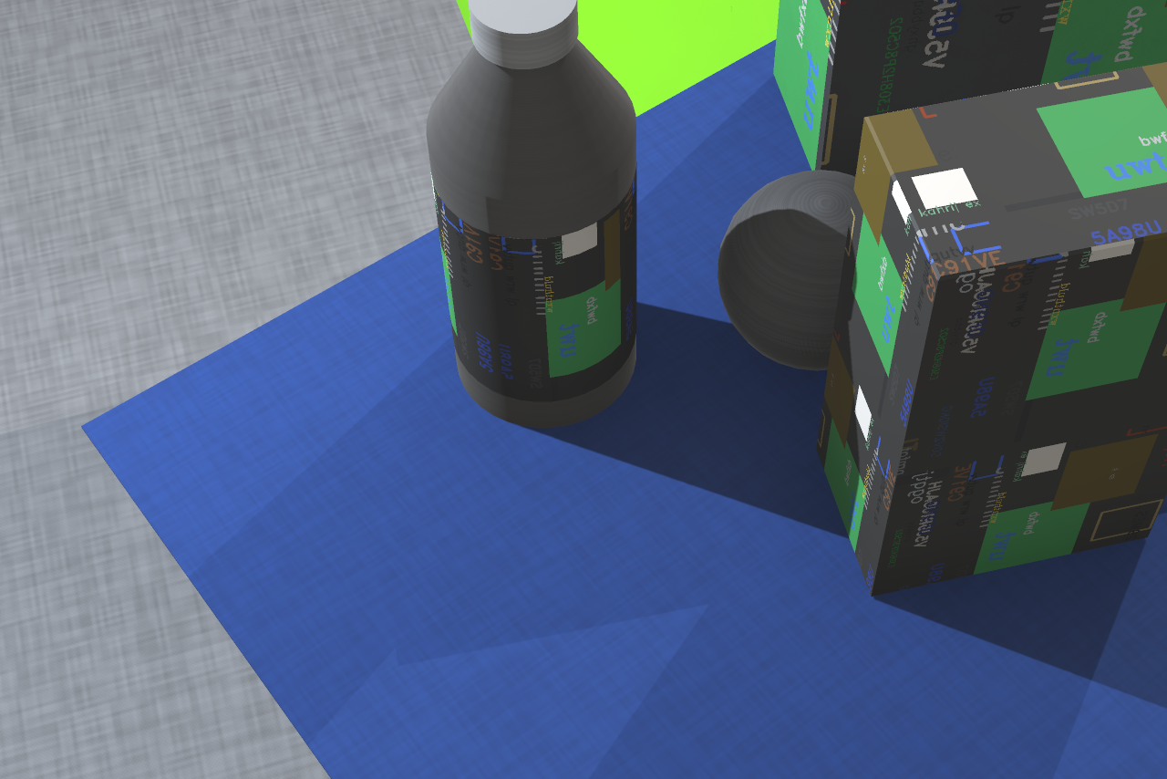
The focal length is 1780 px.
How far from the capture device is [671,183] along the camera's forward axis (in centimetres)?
66.6

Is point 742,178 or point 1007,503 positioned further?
point 742,178

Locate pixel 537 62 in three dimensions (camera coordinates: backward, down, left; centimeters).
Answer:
(-49.0, -9.0, 1.3)

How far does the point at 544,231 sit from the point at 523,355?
60mm

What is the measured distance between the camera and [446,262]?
0.561m

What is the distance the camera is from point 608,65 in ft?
2.317

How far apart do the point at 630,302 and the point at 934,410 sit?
5.14 inches

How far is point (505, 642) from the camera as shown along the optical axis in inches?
21.78

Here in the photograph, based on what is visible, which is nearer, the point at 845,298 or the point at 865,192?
the point at 865,192

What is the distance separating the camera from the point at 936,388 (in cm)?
47.2

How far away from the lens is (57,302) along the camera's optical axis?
58.69 inches

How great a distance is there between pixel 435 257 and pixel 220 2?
1.147 meters

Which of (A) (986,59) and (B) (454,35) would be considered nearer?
(A) (986,59)

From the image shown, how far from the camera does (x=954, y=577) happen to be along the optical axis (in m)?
0.561

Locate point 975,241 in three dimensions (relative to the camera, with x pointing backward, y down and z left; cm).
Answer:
(-44.1, -3.7, -9.7)

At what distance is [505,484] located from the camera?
58.8cm
